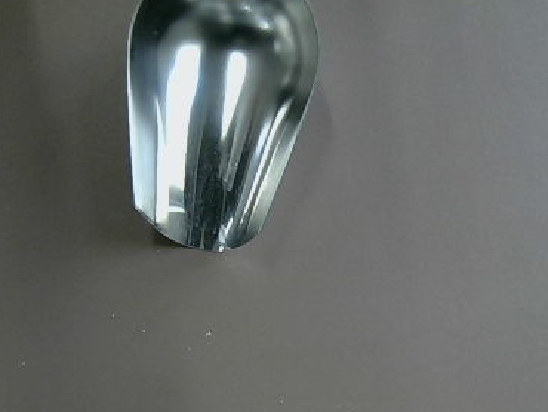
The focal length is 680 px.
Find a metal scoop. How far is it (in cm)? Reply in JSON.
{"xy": [219, 103], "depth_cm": 35.9}
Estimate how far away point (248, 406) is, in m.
0.373
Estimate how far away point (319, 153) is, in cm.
38.2
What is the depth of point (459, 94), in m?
0.386
